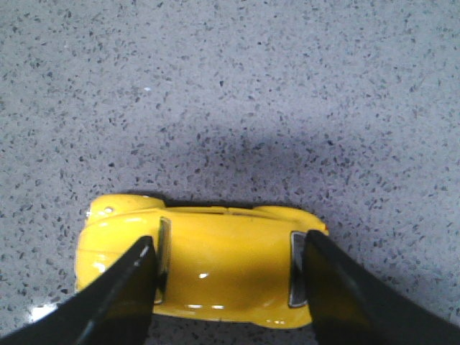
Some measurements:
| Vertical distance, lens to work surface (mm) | 163 |
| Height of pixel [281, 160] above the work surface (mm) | 0 |
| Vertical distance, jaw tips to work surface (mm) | 43 |
